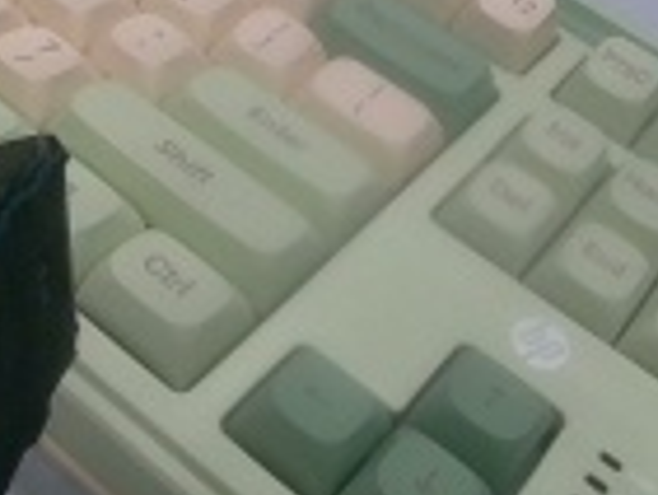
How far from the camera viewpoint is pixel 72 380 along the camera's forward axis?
14.9 centimetres

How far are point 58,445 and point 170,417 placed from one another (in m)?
0.021

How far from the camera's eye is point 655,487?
0.157 meters

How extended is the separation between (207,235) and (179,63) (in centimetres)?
4.0

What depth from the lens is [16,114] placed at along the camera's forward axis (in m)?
0.172

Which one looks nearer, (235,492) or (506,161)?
(235,492)

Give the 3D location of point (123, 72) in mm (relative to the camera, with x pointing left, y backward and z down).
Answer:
(37, -183, -32)

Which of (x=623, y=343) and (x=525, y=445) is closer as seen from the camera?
(x=525, y=445)

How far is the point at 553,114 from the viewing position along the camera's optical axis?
0.193 meters

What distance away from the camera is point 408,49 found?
0.645ft

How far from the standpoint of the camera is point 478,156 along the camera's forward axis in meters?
0.193

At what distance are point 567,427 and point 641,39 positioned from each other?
0.348ft

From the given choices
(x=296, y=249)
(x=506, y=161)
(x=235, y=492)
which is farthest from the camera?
(x=506, y=161)

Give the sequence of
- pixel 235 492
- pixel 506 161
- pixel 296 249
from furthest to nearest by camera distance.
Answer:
pixel 506 161, pixel 296 249, pixel 235 492

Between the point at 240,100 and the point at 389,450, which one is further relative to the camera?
the point at 240,100

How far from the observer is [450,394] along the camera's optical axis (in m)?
0.152

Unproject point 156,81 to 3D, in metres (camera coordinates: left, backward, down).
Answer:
(0.031, -0.181, -0.030)

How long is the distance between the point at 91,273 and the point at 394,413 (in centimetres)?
5.1

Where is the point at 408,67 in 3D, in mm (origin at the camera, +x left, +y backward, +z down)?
(-15, -194, -35)

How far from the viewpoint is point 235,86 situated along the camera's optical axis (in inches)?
7.20

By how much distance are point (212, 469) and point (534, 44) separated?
11.4cm

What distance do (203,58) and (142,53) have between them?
0.012m

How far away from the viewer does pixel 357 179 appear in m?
0.175
